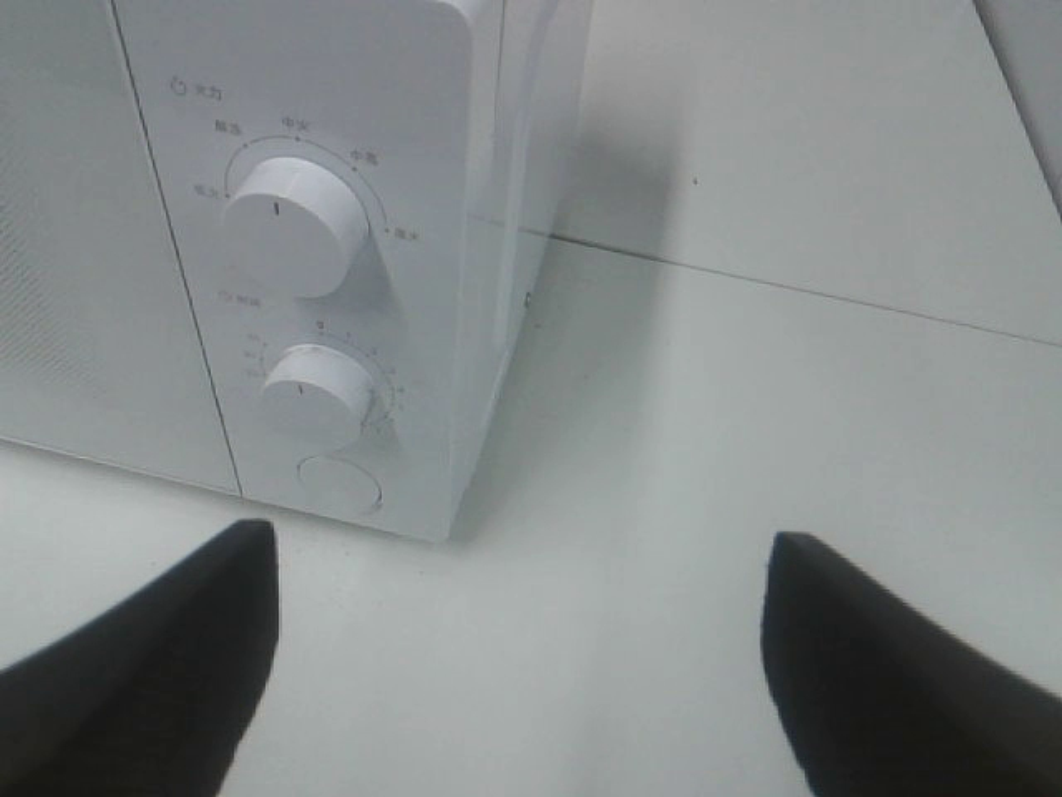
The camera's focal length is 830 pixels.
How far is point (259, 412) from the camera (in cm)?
30.8
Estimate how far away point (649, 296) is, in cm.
47.7
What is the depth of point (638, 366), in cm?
44.1
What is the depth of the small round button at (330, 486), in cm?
33.6
